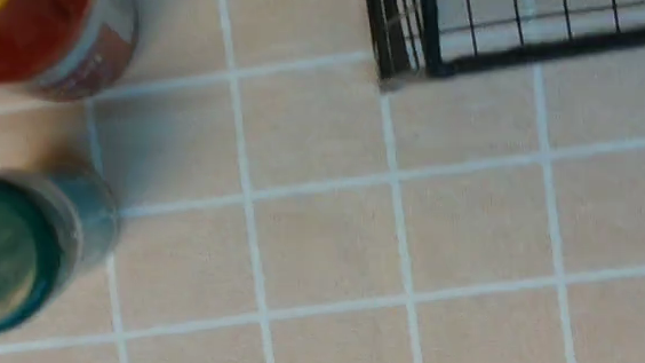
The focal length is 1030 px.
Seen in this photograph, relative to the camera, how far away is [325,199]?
332 millimetres

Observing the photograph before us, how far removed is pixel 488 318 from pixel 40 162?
152 mm

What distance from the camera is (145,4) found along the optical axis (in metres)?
0.326

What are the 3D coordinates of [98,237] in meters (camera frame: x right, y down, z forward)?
(-0.064, 0.016, 0.292)

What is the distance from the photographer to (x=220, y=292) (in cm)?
33.1

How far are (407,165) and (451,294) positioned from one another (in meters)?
0.044

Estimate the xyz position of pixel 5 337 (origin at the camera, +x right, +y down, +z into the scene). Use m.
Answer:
(-0.103, 0.051, 0.328)

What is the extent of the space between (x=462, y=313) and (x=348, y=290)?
0.037 metres

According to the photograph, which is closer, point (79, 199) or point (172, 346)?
point (79, 199)

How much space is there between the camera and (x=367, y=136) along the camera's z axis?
13.06 inches

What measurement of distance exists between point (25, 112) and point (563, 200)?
0.173 m

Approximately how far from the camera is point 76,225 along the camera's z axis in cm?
25.8

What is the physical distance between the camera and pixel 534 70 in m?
0.333

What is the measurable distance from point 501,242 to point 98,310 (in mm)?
131

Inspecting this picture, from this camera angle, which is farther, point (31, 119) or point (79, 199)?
point (31, 119)

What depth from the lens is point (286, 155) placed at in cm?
33.0

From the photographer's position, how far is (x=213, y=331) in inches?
13.06

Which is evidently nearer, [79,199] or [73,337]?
[79,199]

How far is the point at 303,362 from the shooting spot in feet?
1.096

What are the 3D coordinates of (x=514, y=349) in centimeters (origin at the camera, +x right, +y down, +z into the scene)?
(6.0, 5.4, 33.8)
